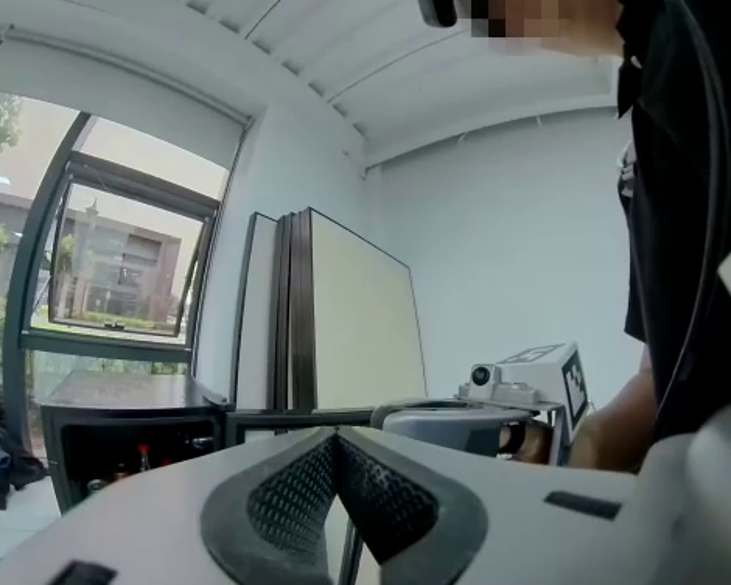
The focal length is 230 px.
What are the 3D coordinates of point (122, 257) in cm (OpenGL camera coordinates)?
(-123.1, 22.0, -83.6)

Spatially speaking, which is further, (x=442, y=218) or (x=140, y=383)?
(x=442, y=218)

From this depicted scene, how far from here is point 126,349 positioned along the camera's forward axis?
75.3 centimetres

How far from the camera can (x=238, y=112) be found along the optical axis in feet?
3.916

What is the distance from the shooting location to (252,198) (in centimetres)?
108.4

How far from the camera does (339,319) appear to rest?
3.000 ft

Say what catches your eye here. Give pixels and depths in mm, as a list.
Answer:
- fridge (131, 444): 362 mm

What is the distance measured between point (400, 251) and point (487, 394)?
1.553 m

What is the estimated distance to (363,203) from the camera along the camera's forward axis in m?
1.850

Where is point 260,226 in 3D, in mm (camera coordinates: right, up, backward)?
(-496, 329, -1050)

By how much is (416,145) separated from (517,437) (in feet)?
6.471

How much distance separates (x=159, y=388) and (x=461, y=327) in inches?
56.29

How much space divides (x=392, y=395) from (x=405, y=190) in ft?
4.809

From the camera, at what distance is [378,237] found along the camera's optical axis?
1805 mm

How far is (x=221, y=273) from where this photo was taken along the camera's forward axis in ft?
3.240

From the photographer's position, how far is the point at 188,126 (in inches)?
38.29

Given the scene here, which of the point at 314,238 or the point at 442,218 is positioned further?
the point at 442,218

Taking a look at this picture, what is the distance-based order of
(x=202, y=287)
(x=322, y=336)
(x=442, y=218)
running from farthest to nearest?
(x=442, y=218) > (x=202, y=287) > (x=322, y=336)
